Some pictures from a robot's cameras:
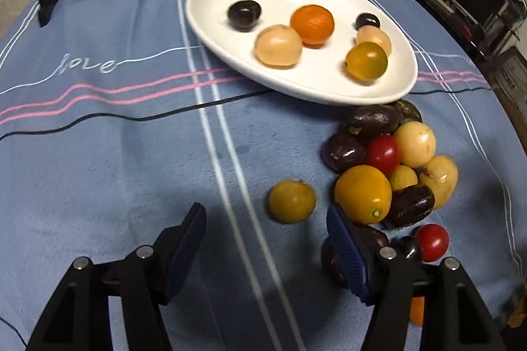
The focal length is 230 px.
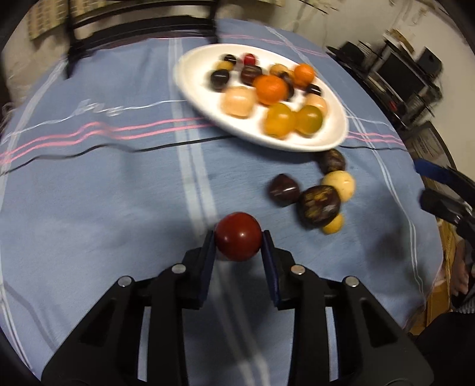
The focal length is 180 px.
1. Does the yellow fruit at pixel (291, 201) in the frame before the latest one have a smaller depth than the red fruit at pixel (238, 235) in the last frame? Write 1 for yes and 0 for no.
0
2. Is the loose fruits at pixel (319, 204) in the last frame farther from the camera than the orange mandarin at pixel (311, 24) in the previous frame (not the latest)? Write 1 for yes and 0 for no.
0
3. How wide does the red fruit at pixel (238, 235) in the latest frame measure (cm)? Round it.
3 centimetres
